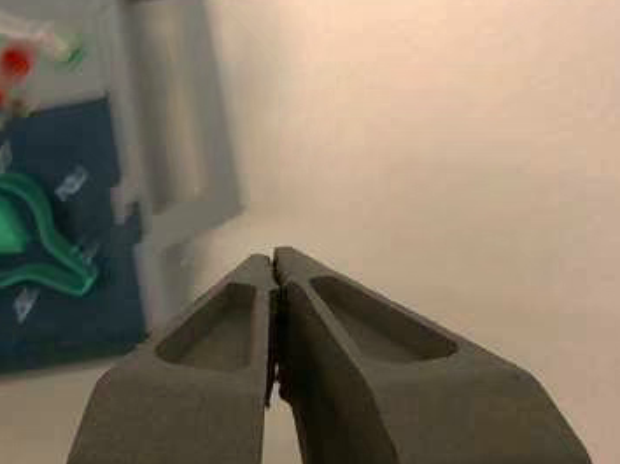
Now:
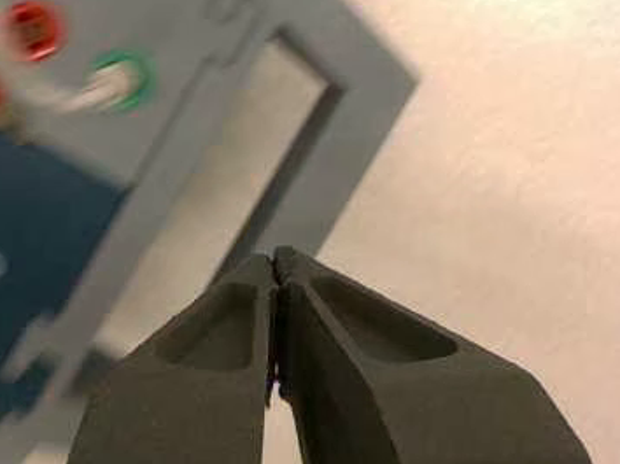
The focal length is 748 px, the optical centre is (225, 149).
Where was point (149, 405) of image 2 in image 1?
on the gripper
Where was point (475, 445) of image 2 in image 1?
on the gripper
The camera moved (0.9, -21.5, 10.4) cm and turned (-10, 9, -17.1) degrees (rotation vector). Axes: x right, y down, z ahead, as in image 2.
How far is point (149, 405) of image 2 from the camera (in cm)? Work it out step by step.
Same point in image 1: it moves with the camera, so can't triangulate
Depth ≈ 7.7 cm
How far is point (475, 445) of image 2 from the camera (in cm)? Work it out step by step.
Same point in image 1: it moves with the camera, so can't triangulate
Depth ≈ 7.2 cm
